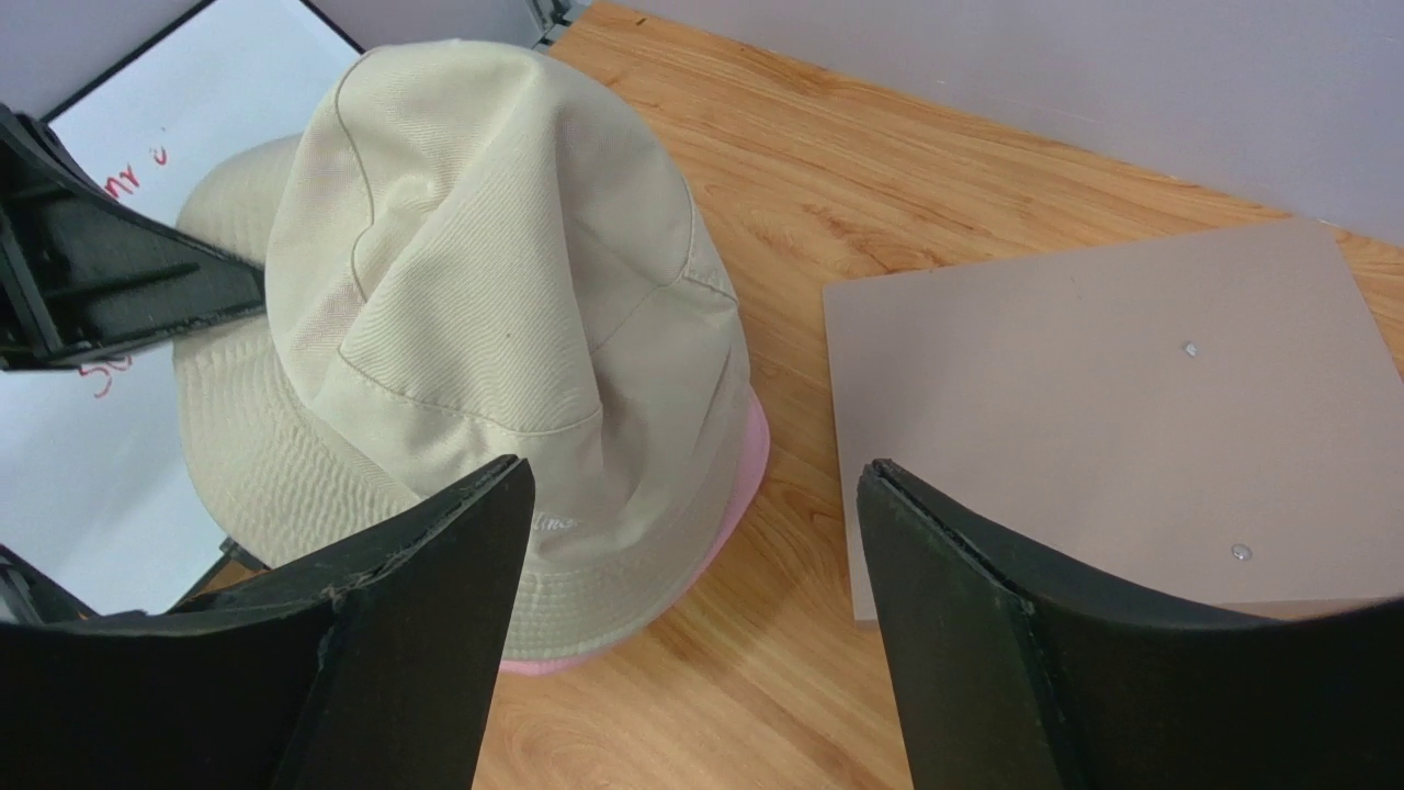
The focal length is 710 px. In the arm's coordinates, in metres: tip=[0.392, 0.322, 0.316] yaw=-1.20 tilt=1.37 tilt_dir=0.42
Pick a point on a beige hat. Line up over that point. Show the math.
Beige hat: pixel (505, 319)
Where the gripper would land: (812, 658)
Gap right in the picture ≈ -0.066 m
Gap up in the picture ≈ 0.068 m
Picture right, in the arm's axes = (cos(yaw), sin(yaw)) = (cos(-1.20), sin(-1.20)) = (0.362, -0.932)
Picture up, in the arm's axes = (-sin(yaw), cos(yaw)) = (0.932, 0.362)
Move = gap right · picture right + gap up · picture up = -0.066 · (0.362, -0.932) + 0.068 · (0.932, 0.362) = (0.039, 0.086) m
Goal = tip + move = (0.392, 0.322) + (0.039, 0.086) = (0.431, 0.408) m
Length of the move = √(0.039² + 0.086²) = 0.094 m
Lined up before moving (within 0.02 m)? 0.094 ≥ 0.02, so no
